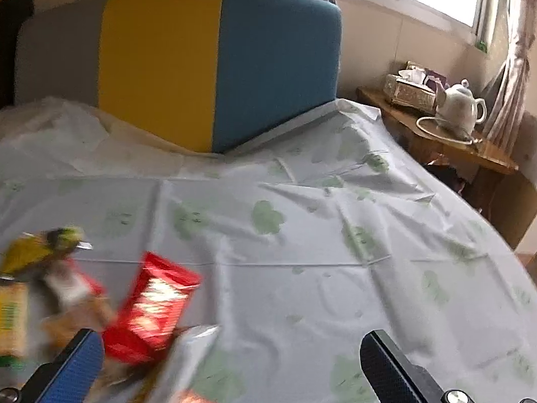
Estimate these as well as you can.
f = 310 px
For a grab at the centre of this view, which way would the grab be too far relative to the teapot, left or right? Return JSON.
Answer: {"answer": "left"}
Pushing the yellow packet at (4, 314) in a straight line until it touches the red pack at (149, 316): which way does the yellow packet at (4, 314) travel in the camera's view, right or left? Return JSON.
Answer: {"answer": "right"}
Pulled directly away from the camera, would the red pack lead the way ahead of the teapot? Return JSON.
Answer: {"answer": "no"}
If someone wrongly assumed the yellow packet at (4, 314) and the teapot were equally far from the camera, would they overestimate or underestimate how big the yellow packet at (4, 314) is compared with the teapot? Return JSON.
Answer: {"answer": "overestimate"}
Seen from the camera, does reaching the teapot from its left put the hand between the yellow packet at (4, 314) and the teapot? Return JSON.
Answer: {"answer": "yes"}
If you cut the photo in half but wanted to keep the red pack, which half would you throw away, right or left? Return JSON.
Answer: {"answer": "right"}
